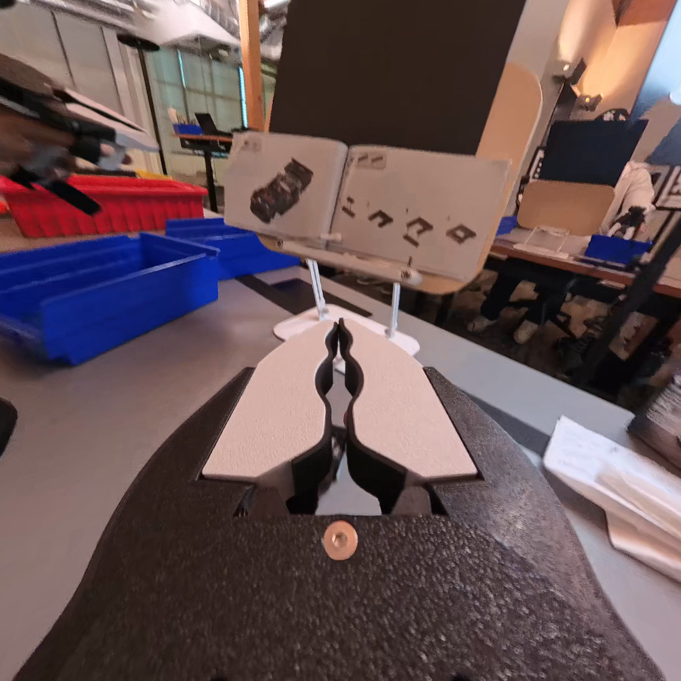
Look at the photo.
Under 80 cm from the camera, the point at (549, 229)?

Nope

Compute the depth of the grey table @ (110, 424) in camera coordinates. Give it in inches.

Close to 12 in.

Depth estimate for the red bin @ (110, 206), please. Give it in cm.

It's 69 cm away.

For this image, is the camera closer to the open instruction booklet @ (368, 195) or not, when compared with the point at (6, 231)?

Yep

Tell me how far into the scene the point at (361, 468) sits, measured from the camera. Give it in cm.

7 cm.

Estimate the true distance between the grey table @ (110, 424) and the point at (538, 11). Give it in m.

About 5.16 m.

